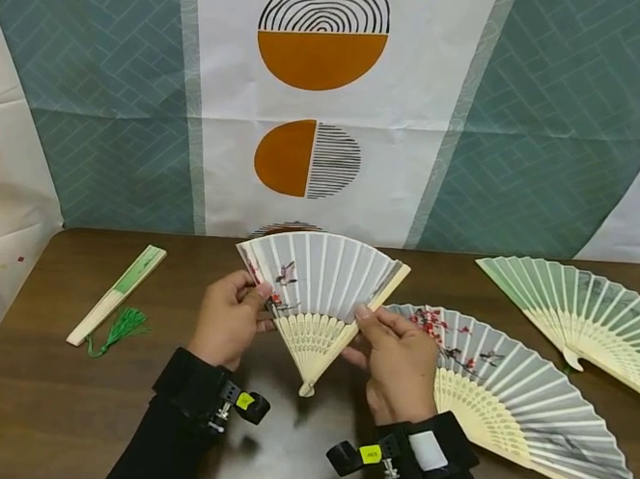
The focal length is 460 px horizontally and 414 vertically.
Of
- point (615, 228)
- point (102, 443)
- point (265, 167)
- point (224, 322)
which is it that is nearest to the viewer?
point (224, 322)

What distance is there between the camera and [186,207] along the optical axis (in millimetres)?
714

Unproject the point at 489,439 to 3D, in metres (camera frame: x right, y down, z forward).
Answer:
(0.181, 0.245, 0.577)

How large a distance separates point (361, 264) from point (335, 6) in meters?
0.334

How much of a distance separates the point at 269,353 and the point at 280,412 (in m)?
0.090

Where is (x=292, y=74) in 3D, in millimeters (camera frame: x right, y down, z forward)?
(-33, -232, 564)

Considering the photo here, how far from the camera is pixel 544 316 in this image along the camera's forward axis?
28.47 inches

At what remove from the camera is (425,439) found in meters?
0.449

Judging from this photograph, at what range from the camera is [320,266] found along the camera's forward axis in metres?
0.544

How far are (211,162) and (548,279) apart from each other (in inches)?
21.42

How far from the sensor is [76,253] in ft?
2.329

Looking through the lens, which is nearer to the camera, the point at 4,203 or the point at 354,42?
the point at 354,42

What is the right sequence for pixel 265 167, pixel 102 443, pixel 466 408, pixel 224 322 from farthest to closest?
pixel 265 167, pixel 466 408, pixel 102 443, pixel 224 322

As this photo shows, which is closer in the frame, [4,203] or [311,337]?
[311,337]

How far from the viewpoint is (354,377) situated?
2.014 feet

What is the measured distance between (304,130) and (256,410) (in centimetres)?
38.9

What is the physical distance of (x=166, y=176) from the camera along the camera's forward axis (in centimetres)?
65.7

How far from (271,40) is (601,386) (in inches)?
24.39

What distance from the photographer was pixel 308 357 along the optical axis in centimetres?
53.4

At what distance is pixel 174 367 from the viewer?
0.440 metres

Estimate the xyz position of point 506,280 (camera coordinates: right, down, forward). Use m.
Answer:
(0.276, 0.067, 0.774)

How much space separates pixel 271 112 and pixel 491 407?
483mm

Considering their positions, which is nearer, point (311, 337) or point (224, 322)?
point (224, 322)
